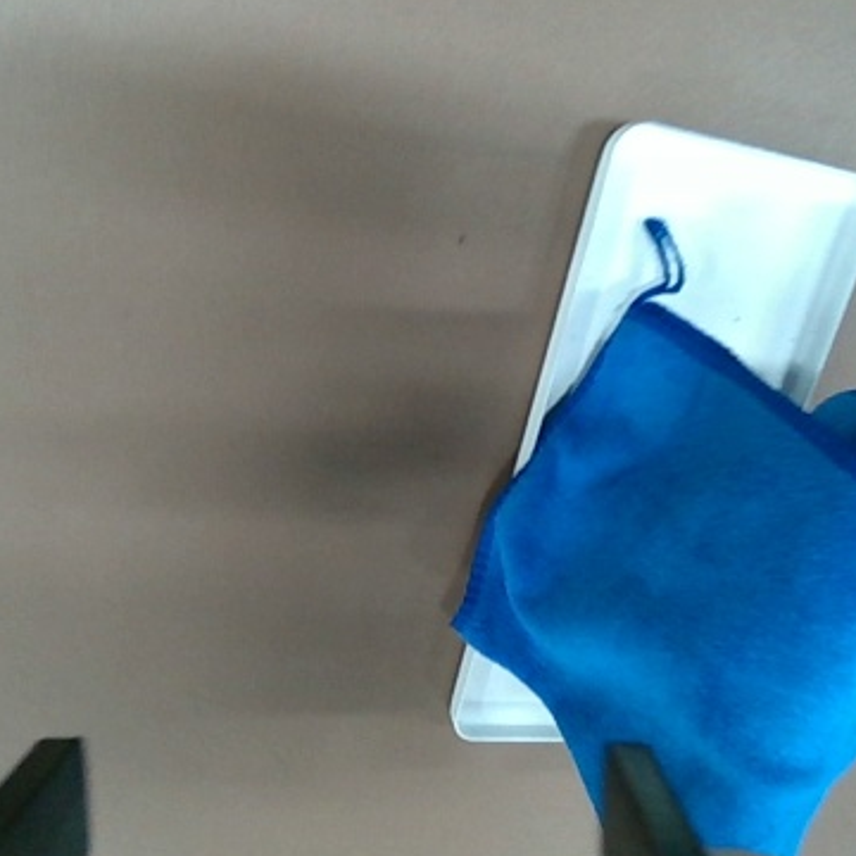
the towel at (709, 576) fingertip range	131 mm.
